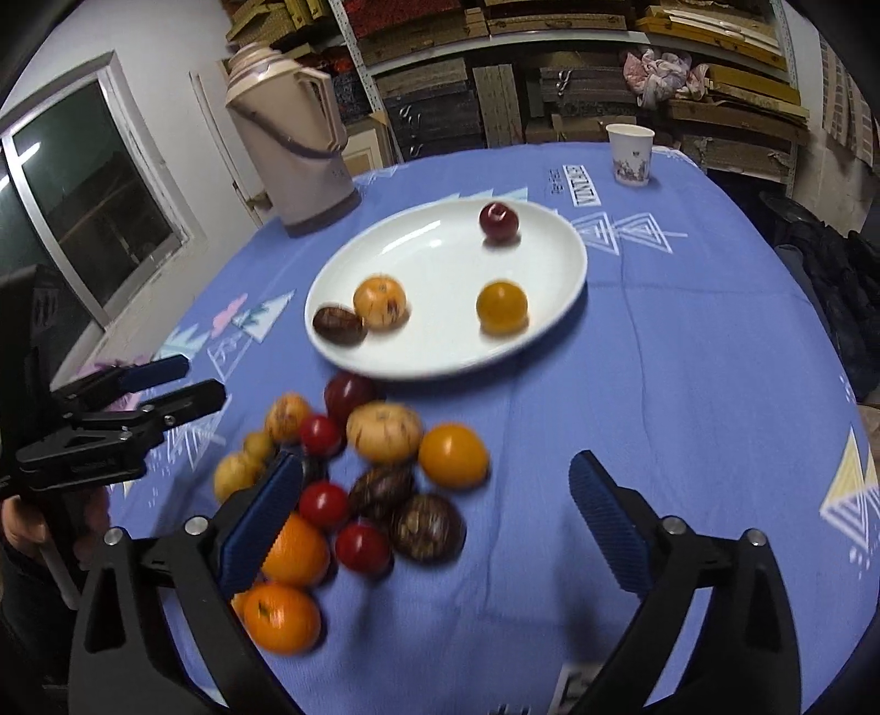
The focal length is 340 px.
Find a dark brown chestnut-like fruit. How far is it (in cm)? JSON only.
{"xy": [339, 325], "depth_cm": 26.6}
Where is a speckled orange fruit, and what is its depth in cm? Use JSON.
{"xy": [380, 303], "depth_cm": 26.5}
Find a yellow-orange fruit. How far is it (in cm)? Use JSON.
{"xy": [501, 307], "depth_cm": 22.9}
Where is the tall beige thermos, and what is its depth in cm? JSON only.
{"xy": [292, 138], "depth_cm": 40.3}
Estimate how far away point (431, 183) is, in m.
0.527
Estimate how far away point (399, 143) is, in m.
1.297
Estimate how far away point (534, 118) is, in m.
1.309
